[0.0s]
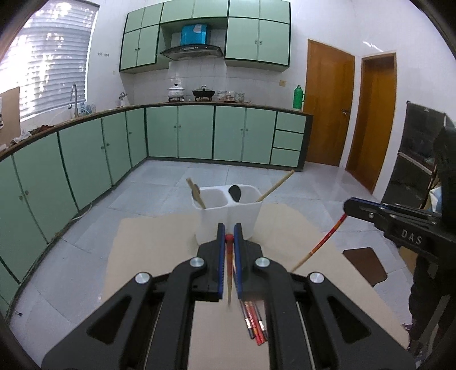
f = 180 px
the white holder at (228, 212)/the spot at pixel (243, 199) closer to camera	white holder at (228, 212)
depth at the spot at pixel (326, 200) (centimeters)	161.1
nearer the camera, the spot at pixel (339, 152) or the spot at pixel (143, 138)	spot at pixel (143, 138)
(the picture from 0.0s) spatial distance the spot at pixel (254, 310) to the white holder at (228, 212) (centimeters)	19.9
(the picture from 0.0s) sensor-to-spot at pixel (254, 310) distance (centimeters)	25.3
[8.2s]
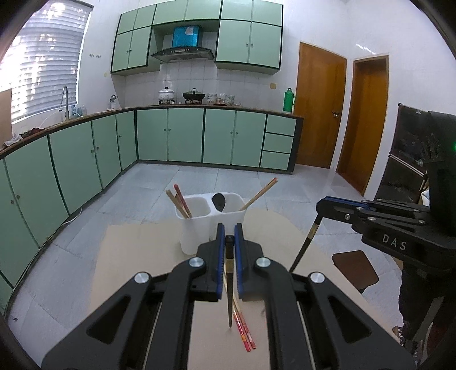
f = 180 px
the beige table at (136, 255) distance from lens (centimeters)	34.7
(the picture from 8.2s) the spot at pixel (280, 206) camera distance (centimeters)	154.0
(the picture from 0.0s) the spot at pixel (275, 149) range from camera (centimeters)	208.0
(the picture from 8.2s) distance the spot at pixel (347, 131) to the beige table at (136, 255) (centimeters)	308.2
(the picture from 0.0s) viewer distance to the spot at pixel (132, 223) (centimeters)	43.2
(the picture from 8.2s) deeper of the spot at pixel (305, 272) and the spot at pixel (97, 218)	spot at pixel (97, 218)
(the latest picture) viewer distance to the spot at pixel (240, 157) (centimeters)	215.6
